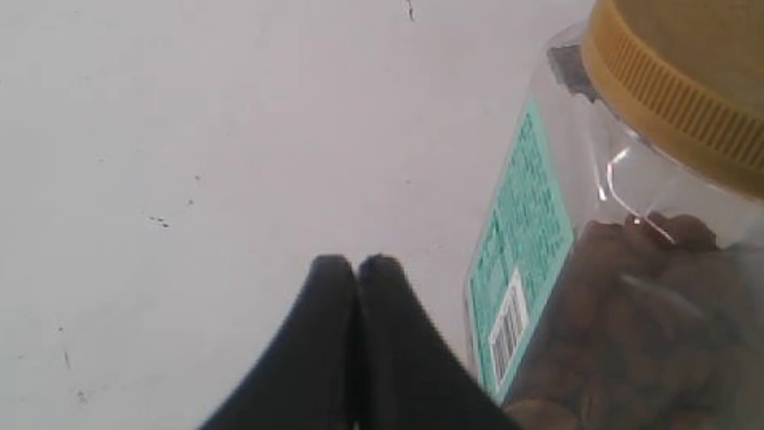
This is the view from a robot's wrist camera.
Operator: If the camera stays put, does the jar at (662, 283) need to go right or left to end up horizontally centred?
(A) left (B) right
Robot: A
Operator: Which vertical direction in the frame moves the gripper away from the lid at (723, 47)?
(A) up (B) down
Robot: B
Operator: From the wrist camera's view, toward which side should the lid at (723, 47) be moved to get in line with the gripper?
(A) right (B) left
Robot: B
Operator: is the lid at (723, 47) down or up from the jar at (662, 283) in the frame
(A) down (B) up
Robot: B
